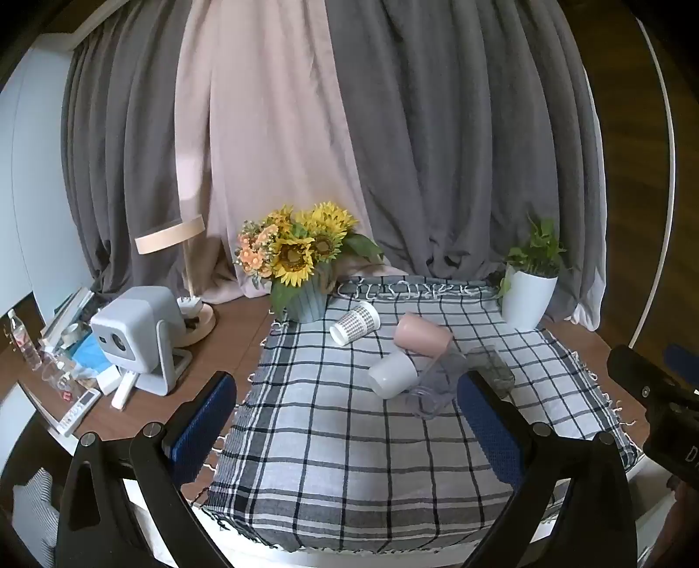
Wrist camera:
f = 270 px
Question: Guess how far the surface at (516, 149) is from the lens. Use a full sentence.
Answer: The surface at (516, 149) appears at a camera distance of 49.9 centimetres.

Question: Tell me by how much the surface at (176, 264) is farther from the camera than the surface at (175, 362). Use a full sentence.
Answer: Taking the surface at (175, 362) as the reference, the surface at (176, 264) is farther away by 29.3 centimetres.

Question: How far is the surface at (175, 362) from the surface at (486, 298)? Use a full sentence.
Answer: Measured in 3D, the distance from the surface at (175, 362) to the surface at (486, 298) is 83.0 centimetres.

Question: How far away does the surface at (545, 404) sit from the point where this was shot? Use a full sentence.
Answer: The scene depth at the surface at (545, 404) is 36.1 centimetres.

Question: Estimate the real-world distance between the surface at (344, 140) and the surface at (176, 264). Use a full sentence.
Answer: The direct distance between the surface at (344, 140) and the surface at (176, 264) works out to 68.0 centimetres.

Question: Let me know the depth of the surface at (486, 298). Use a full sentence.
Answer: Relative to the camera, the surface at (486, 298) sits at a depth of 70.4 centimetres.

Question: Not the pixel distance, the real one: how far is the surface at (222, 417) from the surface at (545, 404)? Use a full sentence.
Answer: The surface at (545, 404) lies at a distance from the surface at (222, 417) of about 52.1 centimetres.

